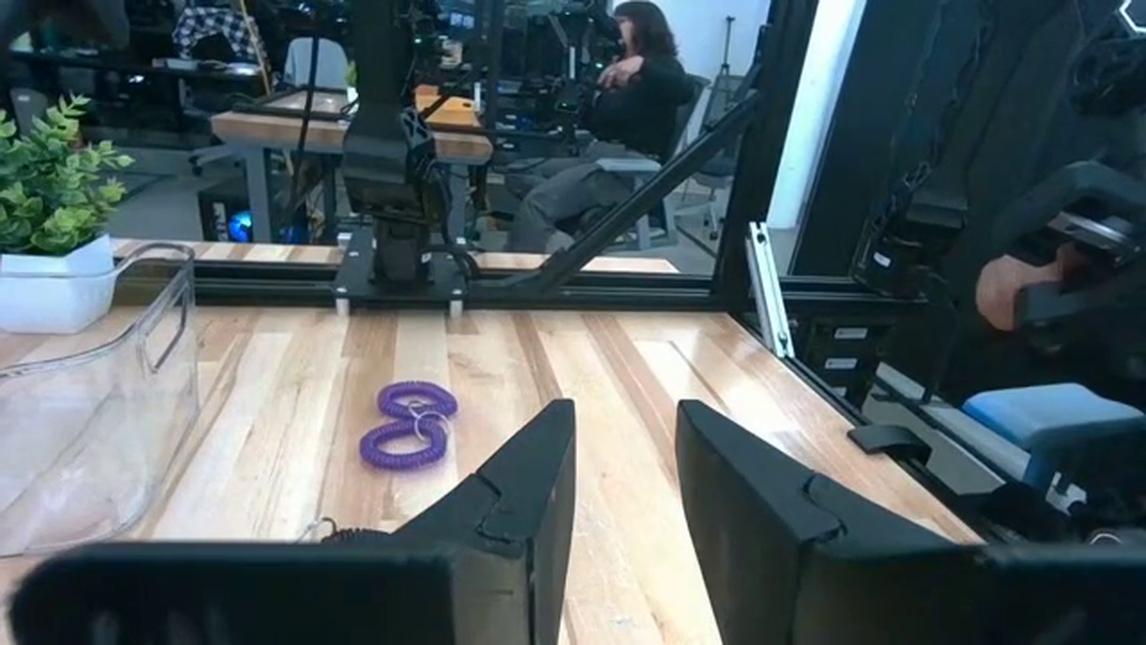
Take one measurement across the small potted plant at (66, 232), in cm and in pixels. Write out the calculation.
Physical size ≈ 17.9 cm
Endpoints: (66, 101), (66, 332)
Size in pixels = 332 − 101 = 231 px
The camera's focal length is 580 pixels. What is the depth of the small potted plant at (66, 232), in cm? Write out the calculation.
Depth = focal length × physical size ÷ size in pixels = 580 × 17.9 ÷ 231 = 44.9 cm
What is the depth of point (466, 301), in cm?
59.9
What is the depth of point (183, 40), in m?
3.370
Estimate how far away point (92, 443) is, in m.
0.293
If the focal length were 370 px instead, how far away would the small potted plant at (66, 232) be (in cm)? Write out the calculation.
Depth = focal length × physical size ÷ size in pixels = 370 × 17.9 ÷ 231 = 28.7 cm
